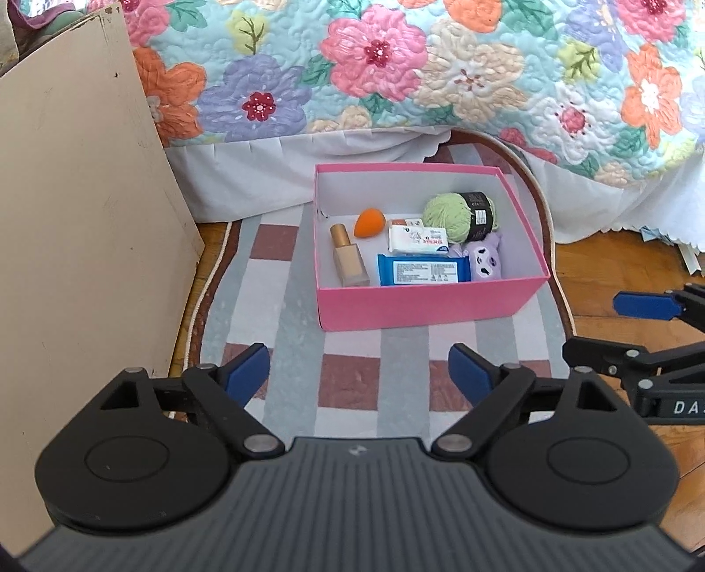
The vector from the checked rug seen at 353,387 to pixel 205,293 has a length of 10 inches.
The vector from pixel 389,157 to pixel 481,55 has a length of 10 inches.
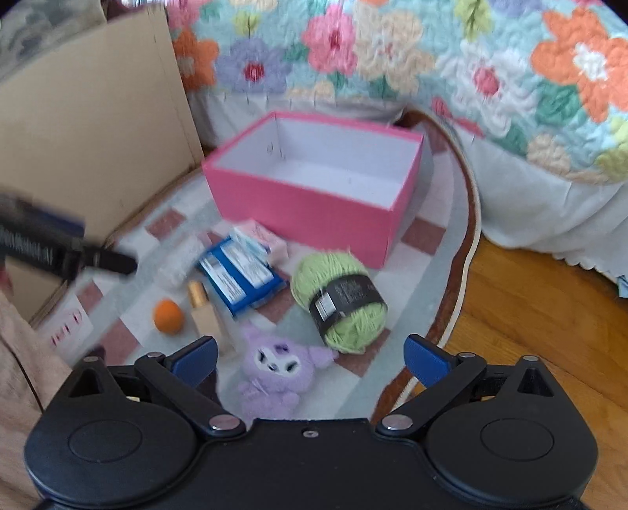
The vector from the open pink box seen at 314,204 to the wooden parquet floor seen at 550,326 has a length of 15 inches.
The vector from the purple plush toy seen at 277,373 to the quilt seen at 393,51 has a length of 18 inches.
